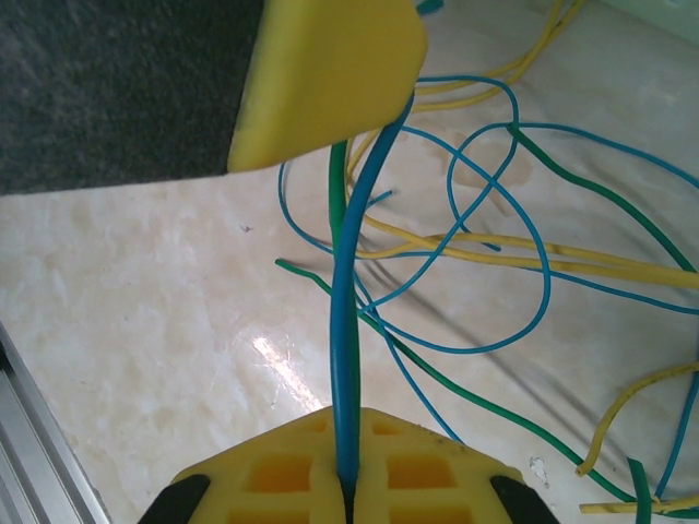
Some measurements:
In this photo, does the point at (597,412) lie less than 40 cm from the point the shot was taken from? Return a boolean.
true

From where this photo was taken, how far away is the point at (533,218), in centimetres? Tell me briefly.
The range from the camera to the point at (533,218) is 18.3 cm.

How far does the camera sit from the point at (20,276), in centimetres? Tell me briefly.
From the lens, the point at (20,276) is about 29.6 cm away.

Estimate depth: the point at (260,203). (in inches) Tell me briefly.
The point at (260,203) appears at a camera distance of 9.2 in.

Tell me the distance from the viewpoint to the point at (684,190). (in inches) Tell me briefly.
From the viewpoint of this photo, the point at (684,190) is 6.5 in away.

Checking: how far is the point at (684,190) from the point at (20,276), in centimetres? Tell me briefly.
The 3D distance between the point at (684,190) and the point at (20,276) comes to 38.4 cm.

